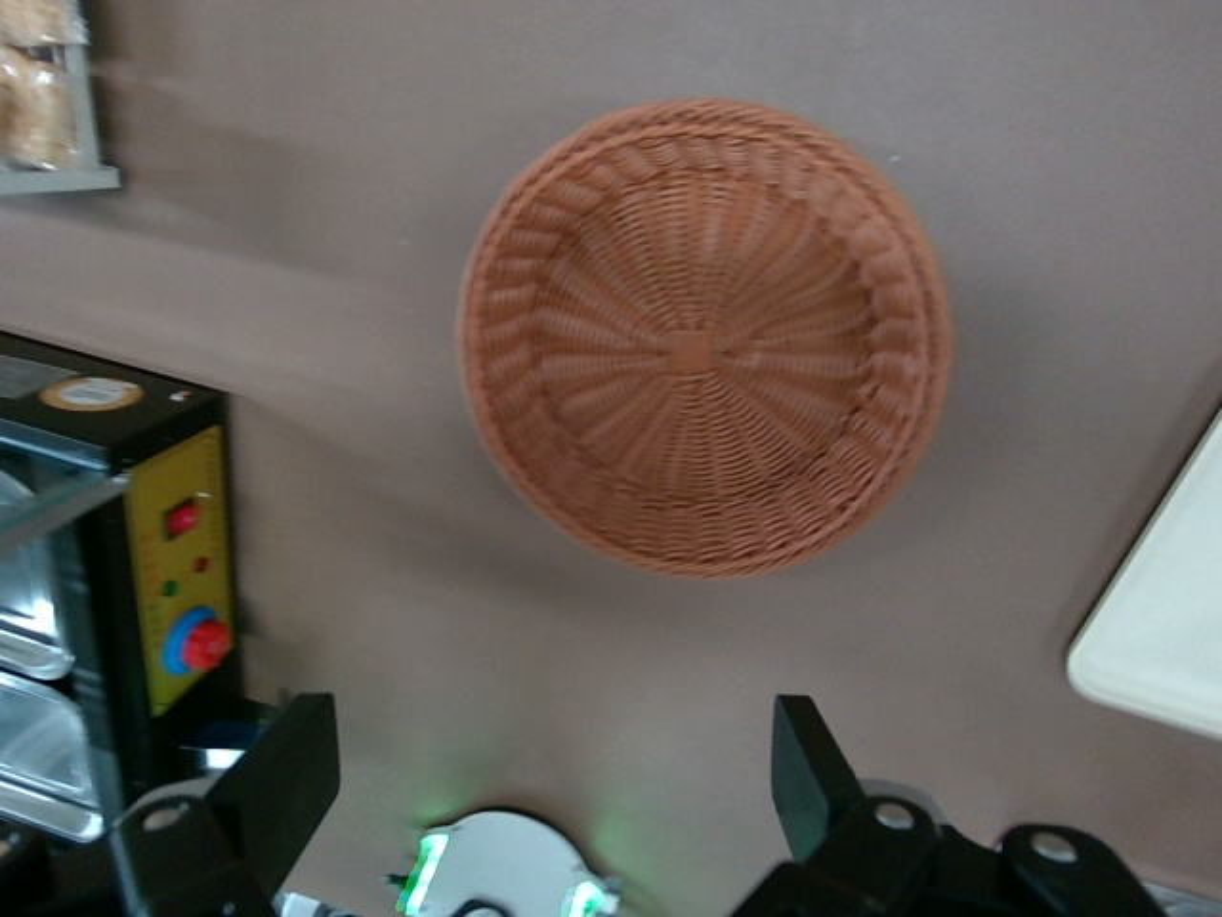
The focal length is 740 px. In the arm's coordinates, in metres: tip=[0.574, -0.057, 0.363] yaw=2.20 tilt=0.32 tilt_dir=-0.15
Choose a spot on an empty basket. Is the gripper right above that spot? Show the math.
Empty basket: pixel (705, 339)
Going straight down, the gripper lands at: (715, 344)
Offset right in the image ~ -0.007 m
Offset up in the image ~ 0.004 m
Image right, in the arm's axes = (cos(yaw), sin(yaw)) = (cos(2.20), sin(2.20)) = (-0.589, 0.808)
Image up, in the arm's axes = (-sin(yaw), cos(yaw)) = (-0.808, -0.589)
Move = offset right * image right + offset up * image up = -0.007 * (-0.589, 0.808) + 0.004 * (-0.808, -0.589) = (0.001, -0.008) m
New position = tip + move = (0.574, -0.057) + (0.001, -0.008) = (0.575, -0.065) m
Distance to move = sqrt(0.001**2 + (-0.008)**2) = 0.008 m
Lined up (within 0.02 m)? 0.008 < 0.02, so yes
